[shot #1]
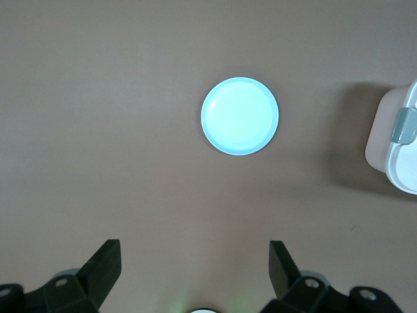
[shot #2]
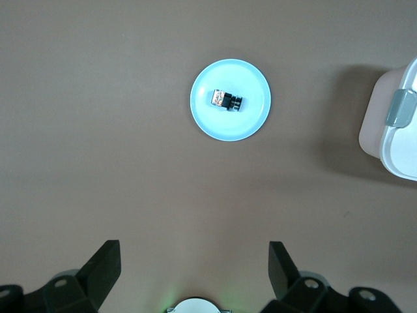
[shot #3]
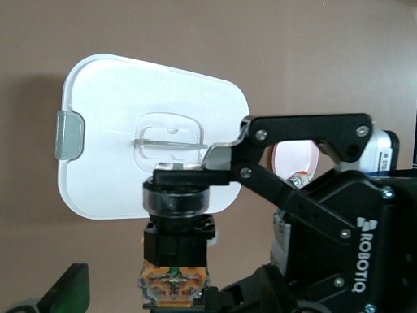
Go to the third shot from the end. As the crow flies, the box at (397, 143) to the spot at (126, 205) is 25.1 in.
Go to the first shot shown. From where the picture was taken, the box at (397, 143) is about 18.2 in away.
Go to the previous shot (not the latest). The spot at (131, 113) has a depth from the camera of 24.3 in.
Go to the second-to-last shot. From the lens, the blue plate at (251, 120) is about 23.6 in away.
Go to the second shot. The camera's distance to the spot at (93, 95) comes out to 24.1 in.
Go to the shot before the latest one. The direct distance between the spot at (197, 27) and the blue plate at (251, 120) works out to 9.6 in.
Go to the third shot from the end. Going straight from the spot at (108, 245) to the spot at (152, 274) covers 25.6 in.
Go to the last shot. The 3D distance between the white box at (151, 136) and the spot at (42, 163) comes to 8.4 in.
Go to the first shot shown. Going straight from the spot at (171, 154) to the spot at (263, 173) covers 9.5 in.
